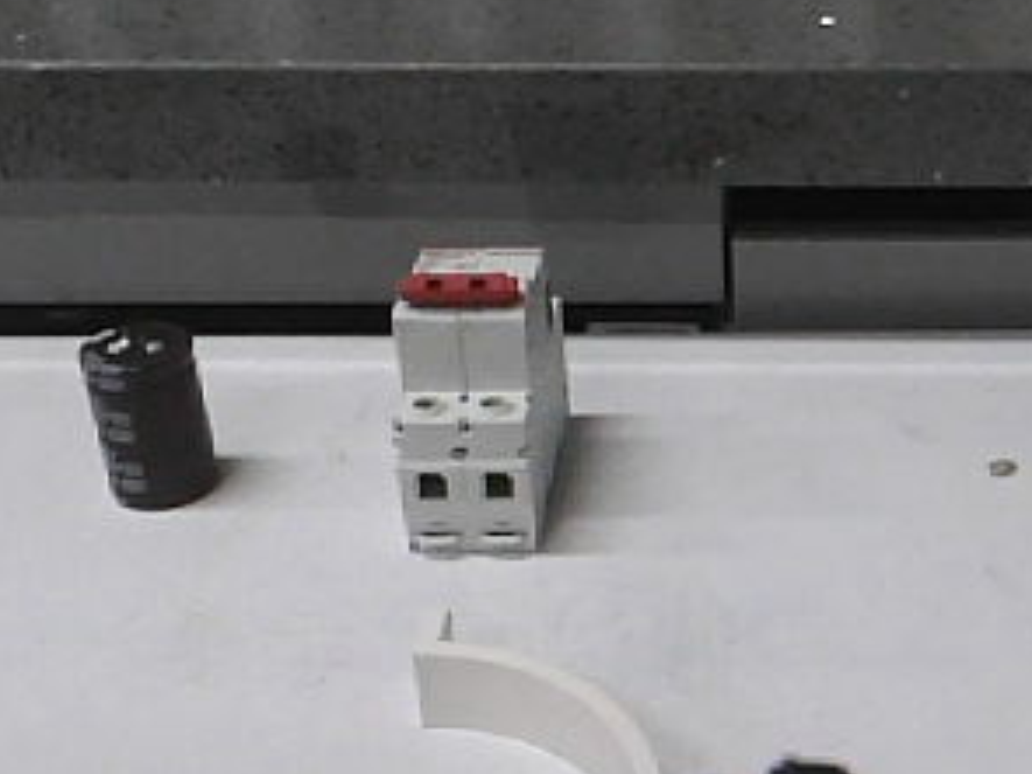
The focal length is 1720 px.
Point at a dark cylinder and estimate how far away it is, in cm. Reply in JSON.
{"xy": [138, 369], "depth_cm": 47.0}
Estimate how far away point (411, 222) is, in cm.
56.3
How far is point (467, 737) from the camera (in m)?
0.405
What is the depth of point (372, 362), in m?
0.574
